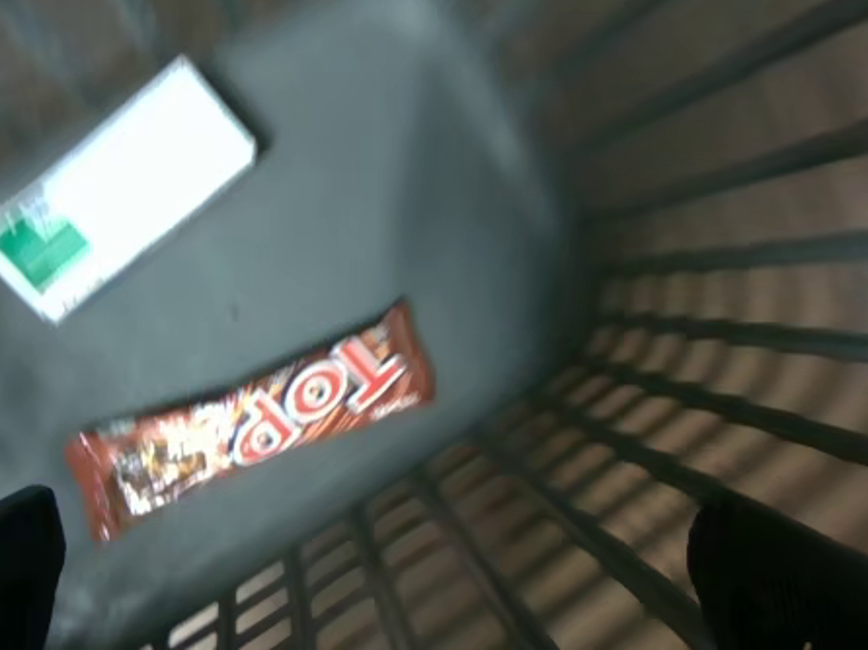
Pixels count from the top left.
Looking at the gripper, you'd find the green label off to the left in this shot.
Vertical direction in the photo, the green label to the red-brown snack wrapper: down.
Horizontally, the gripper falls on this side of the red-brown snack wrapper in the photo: right
